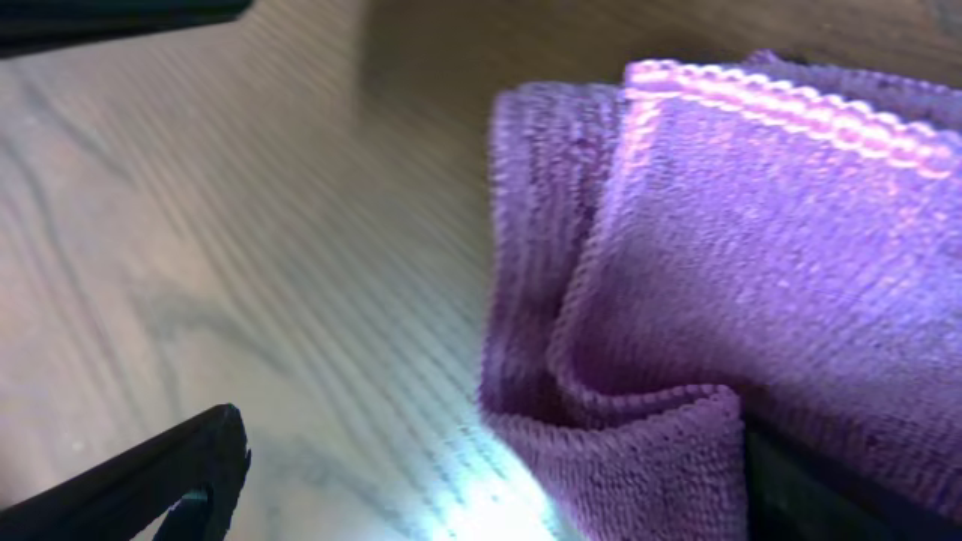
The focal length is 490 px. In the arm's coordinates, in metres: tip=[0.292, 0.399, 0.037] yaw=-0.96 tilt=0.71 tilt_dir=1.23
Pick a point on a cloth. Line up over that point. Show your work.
Cloth: pixel (729, 196)
Going straight down, the gripper lands at: (550, 413)
Error right in the picture ≈ 0.047 m
Error up in the picture ≈ 0.049 m
Picture right, in the arm's axes = (cos(yaw), sin(yaw)) = (cos(-0.96), sin(-0.96)) = (0.574, -0.819)
Picture up, in the arm's axes = (-sin(yaw), cos(yaw)) = (0.819, 0.574)
Move = error right × picture right + error up × picture up = 0.047 × (0.574, -0.819) + 0.049 × (0.819, 0.574) = (0.067, -0.010) m
Goal = tip + move = (0.292, 0.399) + (0.067, -0.010) = (0.359, 0.389) m
Length of the move = √(0.067² + (-0.010)²) = 0.068 m
Already lined up (within 0.02 m)? 0.068 ≥ 0.02, so no
